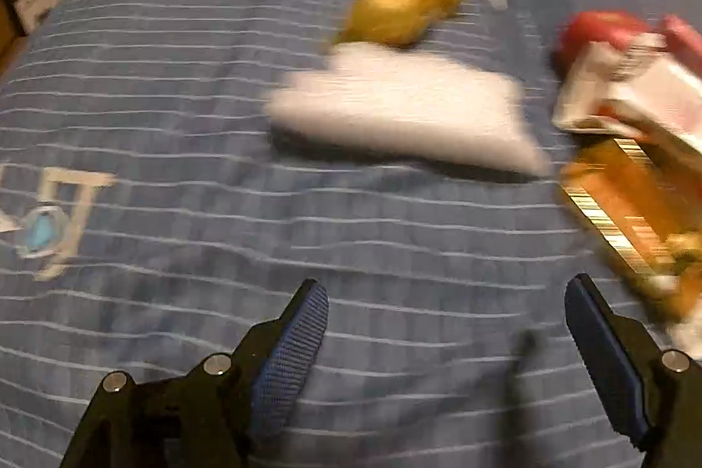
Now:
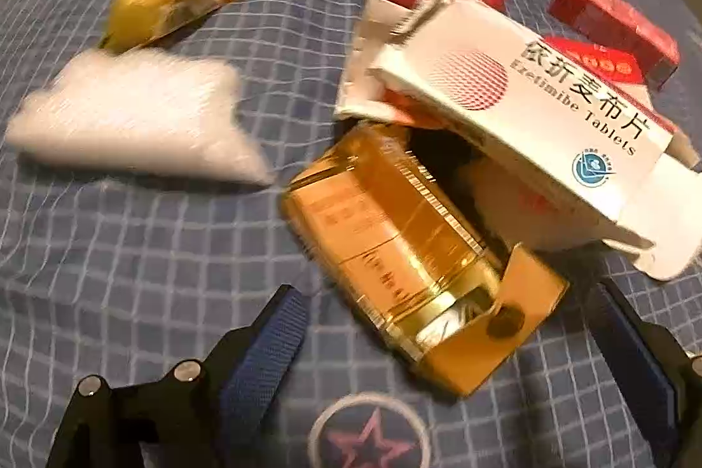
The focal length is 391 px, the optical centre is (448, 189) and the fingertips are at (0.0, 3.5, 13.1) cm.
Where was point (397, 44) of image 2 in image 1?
[624, 82]
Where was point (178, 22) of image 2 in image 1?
[419, 32]
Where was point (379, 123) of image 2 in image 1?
[625, 139]
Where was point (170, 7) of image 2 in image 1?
[418, 18]
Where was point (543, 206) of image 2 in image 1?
out of view
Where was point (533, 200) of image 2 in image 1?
out of view
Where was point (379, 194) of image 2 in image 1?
[626, 189]
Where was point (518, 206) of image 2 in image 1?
[695, 198]
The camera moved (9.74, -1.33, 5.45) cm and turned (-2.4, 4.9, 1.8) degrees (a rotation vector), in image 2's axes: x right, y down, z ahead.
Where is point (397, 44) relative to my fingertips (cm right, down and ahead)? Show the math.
In image 1: (624, 82)
Lens distortion: too large to triangulate
Depth by eye ~ 14.0 cm
Right of the camera ~ -1.9 cm
Down from the camera ~ -5.5 cm
Offset = (right, down, depth) - fingertips = (-1.9, -5.5, 14.0) - (0.0, 3.5, 13.1) = (-1.9, -9.0, 0.9) cm
Between the fingers? no
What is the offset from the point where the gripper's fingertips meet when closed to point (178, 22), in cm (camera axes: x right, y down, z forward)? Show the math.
In image 1: (419, 32)
Lens distortion: too large to triangulate
Depth by eye ~ 14.6 cm
Right of the camera ~ -13.4 cm
Down from the camera ~ -8.3 cm
Offset = (right, down, depth) - fingertips = (-13.4, -8.3, 14.6) - (0.0, 3.5, 13.1) = (-13.4, -11.8, 1.5) cm
Between the fingers? no
